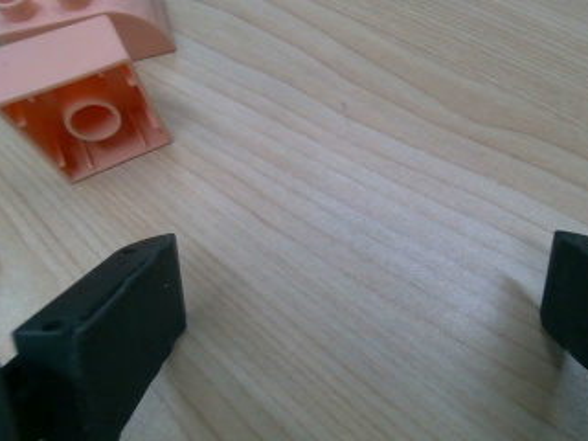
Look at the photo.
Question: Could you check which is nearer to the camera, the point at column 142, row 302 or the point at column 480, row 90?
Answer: point at column 142, row 302

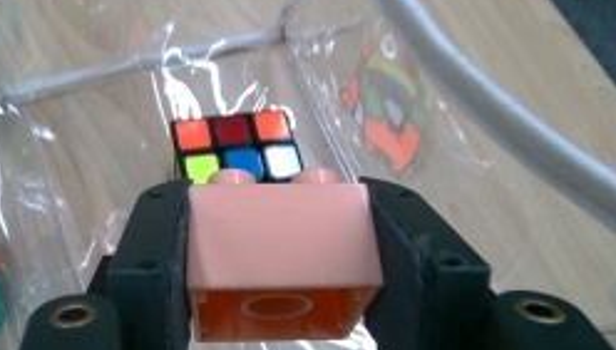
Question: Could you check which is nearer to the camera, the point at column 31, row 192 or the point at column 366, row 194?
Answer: point at column 366, row 194

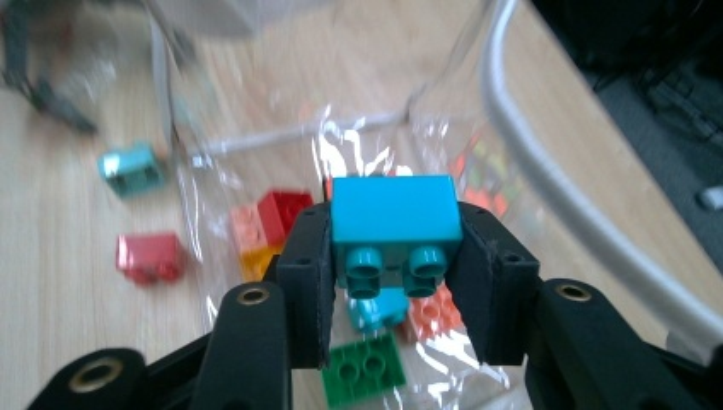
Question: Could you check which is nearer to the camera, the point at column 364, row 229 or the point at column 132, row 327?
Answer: point at column 364, row 229

